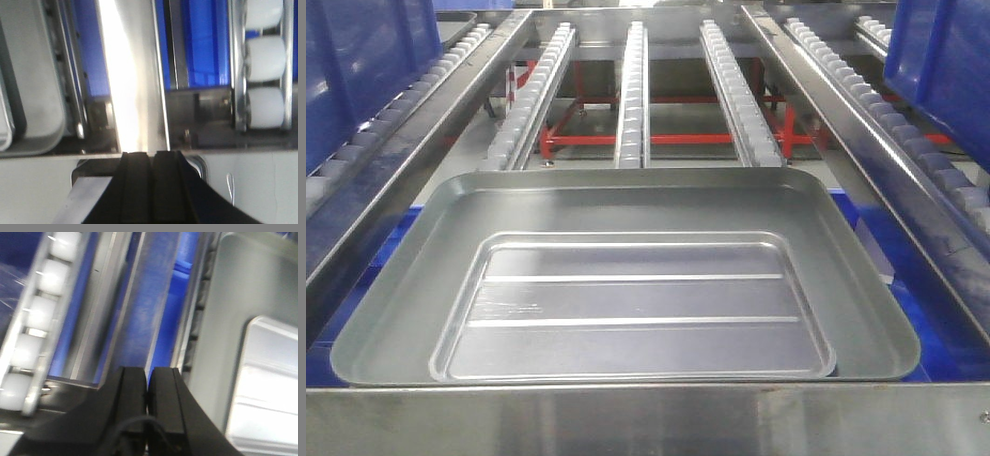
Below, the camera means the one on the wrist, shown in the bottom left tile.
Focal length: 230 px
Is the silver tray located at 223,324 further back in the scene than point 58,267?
yes

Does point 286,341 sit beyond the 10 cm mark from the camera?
yes

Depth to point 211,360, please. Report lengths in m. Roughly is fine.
about 0.25 m

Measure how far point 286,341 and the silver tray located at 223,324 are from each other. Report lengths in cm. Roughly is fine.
about 9 cm

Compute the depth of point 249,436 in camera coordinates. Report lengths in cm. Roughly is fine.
about 26 cm

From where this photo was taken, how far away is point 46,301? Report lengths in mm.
about 209 mm

